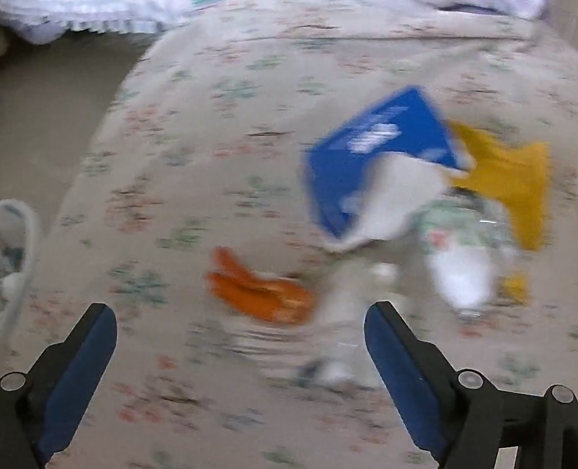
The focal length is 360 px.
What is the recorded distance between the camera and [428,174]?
19.7 cm

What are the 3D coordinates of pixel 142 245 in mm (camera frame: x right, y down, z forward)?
(-105, 9, 246)

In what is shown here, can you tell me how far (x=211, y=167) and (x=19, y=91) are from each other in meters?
1.208

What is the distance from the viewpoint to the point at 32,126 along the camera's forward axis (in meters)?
0.833

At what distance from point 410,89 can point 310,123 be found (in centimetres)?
9.1

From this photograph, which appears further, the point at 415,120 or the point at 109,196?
the point at 109,196

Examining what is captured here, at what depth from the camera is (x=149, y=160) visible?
0.283 metres

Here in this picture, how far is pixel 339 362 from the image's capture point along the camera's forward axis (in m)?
0.171

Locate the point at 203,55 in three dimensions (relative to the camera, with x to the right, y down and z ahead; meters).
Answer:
(-0.089, -0.195, 0.352)

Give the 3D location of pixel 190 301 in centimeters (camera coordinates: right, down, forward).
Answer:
(-6.2, 4.4, 22.4)

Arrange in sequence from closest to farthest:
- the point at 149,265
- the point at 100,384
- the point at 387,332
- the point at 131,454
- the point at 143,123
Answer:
the point at 387,332 → the point at 131,454 → the point at 100,384 → the point at 149,265 → the point at 143,123

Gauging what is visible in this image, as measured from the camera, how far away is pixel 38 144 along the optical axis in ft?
2.587

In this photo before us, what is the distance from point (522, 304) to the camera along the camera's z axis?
20.1 cm

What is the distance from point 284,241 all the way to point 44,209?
705mm

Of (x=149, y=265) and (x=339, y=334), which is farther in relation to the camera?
(x=149, y=265)

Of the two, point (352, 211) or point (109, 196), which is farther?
point (109, 196)

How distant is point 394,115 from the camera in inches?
8.33

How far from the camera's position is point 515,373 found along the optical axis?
181 mm

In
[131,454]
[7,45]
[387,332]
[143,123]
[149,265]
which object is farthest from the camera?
[7,45]

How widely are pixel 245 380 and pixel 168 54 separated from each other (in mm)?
343

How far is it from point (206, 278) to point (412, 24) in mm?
285

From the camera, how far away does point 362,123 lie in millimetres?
223

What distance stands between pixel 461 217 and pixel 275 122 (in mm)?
167
